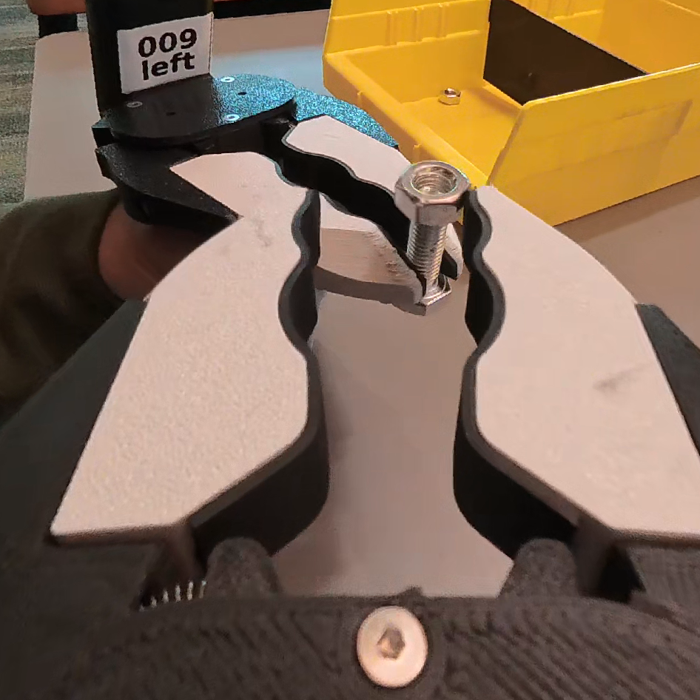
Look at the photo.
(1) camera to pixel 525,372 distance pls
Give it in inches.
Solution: 3 inches
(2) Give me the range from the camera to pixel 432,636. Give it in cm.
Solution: 6 centimetres
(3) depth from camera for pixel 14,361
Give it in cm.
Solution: 25 centimetres
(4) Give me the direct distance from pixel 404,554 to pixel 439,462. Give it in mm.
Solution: 40 millimetres
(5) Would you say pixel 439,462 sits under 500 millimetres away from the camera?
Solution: Yes
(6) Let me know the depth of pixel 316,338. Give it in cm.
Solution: 31 centimetres
